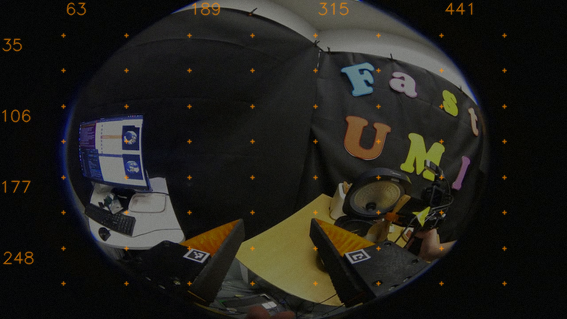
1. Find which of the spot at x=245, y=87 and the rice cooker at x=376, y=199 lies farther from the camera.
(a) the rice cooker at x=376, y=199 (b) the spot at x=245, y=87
(b) the spot at x=245, y=87
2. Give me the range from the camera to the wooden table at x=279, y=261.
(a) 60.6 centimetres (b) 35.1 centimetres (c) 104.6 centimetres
(b) 35.1 centimetres
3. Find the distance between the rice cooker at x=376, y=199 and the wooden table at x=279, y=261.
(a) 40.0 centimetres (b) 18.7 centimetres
(a) 40.0 centimetres
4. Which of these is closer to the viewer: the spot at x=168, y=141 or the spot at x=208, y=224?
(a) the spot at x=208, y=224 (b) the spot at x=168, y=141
(b) the spot at x=168, y=141
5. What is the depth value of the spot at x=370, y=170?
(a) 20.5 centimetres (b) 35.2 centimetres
(b) 35.2 centimetres
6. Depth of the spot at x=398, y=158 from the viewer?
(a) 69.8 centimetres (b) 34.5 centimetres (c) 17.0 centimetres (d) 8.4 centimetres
(a) 69.8 centimetres
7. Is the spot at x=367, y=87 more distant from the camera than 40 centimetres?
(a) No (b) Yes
(b) Yes
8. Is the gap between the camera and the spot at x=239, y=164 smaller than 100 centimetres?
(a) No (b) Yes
(b) Yes
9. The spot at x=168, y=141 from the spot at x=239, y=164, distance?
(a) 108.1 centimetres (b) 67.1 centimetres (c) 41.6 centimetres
(c) 41.6 centimetres
